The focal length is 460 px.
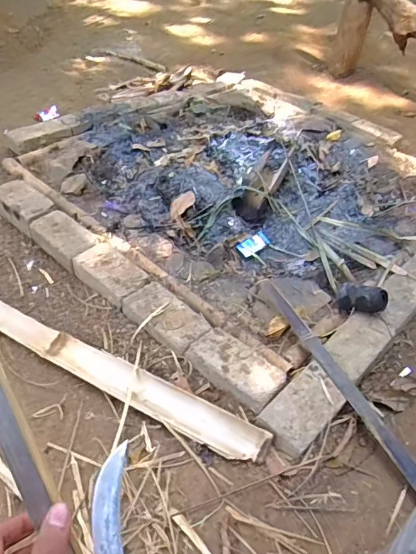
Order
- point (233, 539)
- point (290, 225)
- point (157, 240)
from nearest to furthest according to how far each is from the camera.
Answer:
point (233, 539) < point (157, 240) < point (290, 225)

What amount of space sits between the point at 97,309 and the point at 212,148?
878mm

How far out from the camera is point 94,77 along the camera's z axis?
2517 millimetres

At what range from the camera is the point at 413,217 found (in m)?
1.543

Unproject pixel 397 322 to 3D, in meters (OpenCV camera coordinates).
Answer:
(0.460, 0.111, 1.097)

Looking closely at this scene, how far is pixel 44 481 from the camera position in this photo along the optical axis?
0.335m

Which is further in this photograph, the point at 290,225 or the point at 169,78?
the point at 169,78

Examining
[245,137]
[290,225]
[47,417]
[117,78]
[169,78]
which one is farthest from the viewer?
[117,78]

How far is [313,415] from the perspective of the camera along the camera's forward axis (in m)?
0.911

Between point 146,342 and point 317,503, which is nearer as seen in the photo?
point 317,503

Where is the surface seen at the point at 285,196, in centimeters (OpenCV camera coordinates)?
(26.9, -28.0, 157.5)

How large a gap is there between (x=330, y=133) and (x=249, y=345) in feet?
4.333

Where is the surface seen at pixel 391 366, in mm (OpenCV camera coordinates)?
(443, 217, 1091)

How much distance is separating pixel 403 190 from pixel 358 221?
0.978 ft

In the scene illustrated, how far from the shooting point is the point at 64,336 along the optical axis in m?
1.078

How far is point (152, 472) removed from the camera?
0.862m

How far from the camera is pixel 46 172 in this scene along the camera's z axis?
1.589 m

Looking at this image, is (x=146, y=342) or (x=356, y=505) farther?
(x=146, y=342)

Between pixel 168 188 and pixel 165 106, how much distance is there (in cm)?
67.9

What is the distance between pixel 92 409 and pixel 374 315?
69.1 centimetres

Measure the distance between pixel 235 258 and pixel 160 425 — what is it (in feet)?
2.047

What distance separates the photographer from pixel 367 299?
1084 millimetres

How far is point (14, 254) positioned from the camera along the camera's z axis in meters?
1.335
